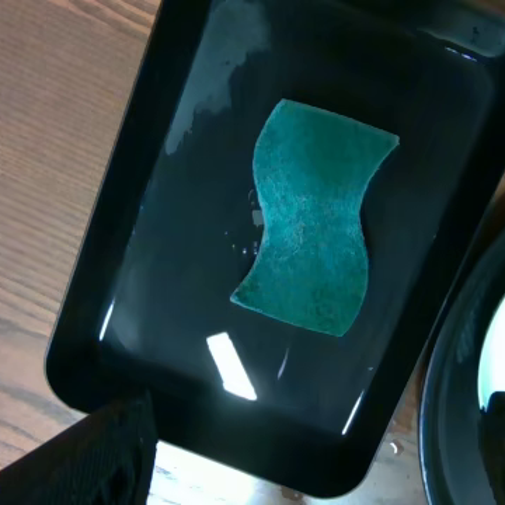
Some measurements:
### How far away from the viewer does the sponge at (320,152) sit in mm?
238 mm

### Tell me the sideways distance I'd have to cover to line up with the sponge. In mm, please.
1 mm right

